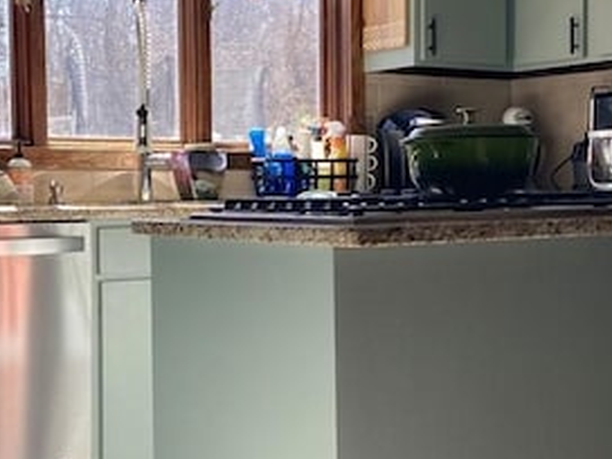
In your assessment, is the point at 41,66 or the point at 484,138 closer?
the point at 484,138

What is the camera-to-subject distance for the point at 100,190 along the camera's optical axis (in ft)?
13.6

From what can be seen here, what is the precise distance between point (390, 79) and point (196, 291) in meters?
2.72

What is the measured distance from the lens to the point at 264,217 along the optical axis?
2.11 m

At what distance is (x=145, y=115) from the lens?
13.4ft

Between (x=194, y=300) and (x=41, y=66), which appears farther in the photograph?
(x=41, y=66)

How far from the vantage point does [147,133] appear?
13.4ft

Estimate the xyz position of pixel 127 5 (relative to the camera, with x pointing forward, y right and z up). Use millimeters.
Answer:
(4249, -640, 800)

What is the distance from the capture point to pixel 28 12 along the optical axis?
3993mm

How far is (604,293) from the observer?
2316mm

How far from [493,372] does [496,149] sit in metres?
0.47

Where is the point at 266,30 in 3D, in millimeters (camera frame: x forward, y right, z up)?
(4628, -154, 776)

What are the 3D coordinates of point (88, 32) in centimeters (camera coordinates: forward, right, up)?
(417, -76, 69)

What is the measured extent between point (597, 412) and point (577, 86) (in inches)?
107

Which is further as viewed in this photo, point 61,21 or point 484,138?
point 61,21

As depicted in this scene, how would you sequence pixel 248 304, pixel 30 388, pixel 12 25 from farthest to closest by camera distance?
pixel 12 25 → pixel 30 388 → pixel 248 304

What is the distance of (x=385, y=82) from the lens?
484 centimetres

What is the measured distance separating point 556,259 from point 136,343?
1.71 m

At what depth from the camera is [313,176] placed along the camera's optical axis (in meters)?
3.68

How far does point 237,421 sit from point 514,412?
1.69 ft

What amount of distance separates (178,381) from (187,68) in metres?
2.23

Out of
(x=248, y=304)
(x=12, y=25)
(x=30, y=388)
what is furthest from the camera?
(x=12, y=25)

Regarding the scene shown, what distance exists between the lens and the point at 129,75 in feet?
14.0
